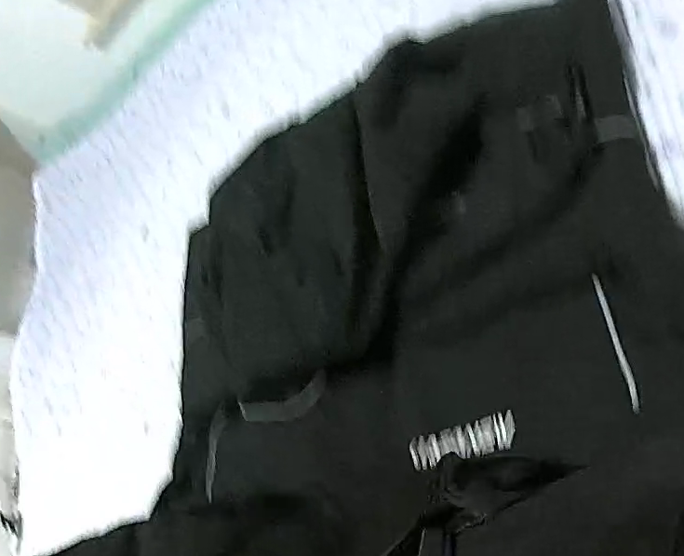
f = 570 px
Between point (682, 367) and point (396, 207), which is further from where the shot was taken?
[A] point (396, 207)
[B] point (682, 367)
A
Work out which of the black jacket located at (473, 303) and point (615, 440) is closer to the camera.
[A] point (615, 440)
[B] the black jacket located at (473, 303)
A
Estimate how far from the lens point (479, 359) is.
[A] 49.2cm
[B] 32.4cm
B
Are the camera and point (644, 144) separated by more than 12cm?
[A] Yes
[B] No
A
Need depth of point (491, 252) from the camera.
[A] 70.0cm
[B] 33.8cm
B
Give the 3D distance separating point (396, 207) and point (682, 367).
[A] 20.8cm
[B] 9.6cm
[C] 45.4cm
A
